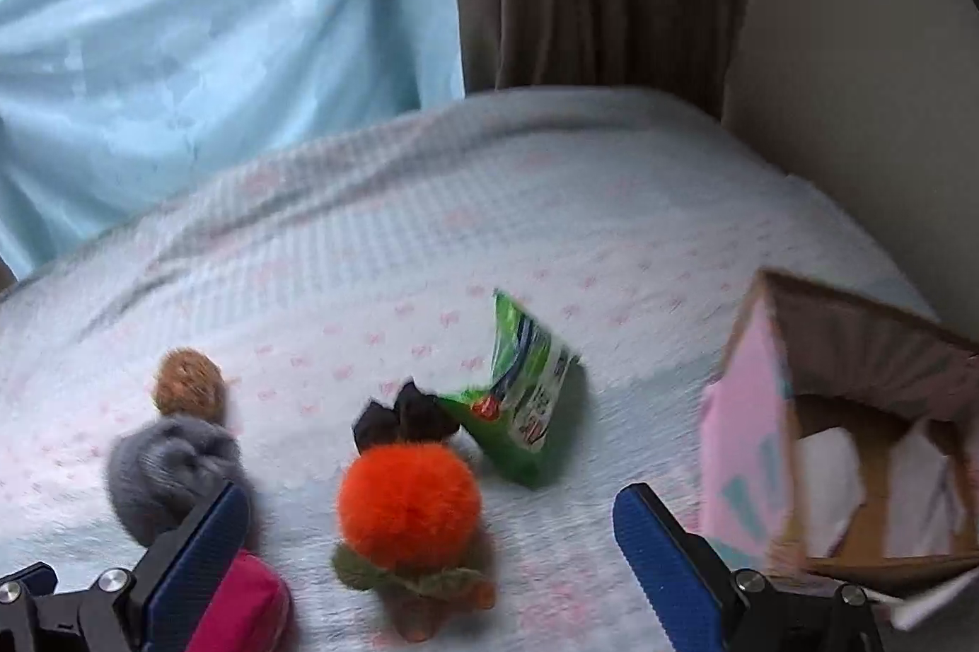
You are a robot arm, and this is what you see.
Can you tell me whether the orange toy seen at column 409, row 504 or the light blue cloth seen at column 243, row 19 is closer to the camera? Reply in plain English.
The orange toy is the nearer one.
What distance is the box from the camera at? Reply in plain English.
Somewhere near 21.8 centimetres.
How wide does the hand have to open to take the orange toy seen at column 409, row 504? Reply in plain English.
My estimate is 6.8 centimetres.
